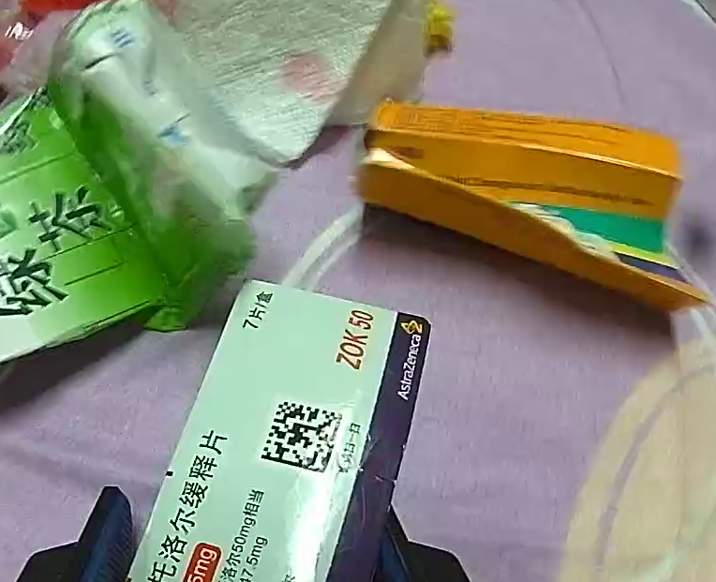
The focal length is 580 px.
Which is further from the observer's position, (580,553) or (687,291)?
(687,291)

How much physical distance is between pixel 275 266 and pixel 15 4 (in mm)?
127

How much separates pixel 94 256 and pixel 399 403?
0.091 meters

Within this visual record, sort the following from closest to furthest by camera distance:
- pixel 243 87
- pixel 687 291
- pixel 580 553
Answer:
pixel 580 553
pixel 687 291
pixel 243 87

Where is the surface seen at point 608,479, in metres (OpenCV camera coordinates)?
(0.067, 0.046, 0.134)

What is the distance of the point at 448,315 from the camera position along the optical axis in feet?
0.520

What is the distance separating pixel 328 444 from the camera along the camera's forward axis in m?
0.107

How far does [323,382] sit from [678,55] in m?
0.300

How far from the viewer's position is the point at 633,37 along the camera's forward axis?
0.280m

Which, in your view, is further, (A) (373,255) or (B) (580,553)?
(A) (373,255)

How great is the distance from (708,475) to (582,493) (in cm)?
4.4

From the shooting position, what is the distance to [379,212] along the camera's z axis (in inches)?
7.02

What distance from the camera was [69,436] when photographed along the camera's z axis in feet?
0.417

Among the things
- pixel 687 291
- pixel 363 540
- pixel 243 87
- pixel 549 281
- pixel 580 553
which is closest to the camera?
pixel 363 540

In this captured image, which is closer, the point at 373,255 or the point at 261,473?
the point at 261,473

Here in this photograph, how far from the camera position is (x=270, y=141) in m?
0.187

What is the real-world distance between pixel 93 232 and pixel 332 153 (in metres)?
0.084

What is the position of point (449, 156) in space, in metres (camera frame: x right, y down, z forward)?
(0.030, -0.043, 0.180)

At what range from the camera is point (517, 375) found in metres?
0.150

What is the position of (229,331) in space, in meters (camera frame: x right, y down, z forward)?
(-0.028, 0.009, 0.123)

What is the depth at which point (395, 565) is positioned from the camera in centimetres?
9.0

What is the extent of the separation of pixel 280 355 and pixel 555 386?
7.7 centimetres

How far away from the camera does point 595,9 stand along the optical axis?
29.5cm
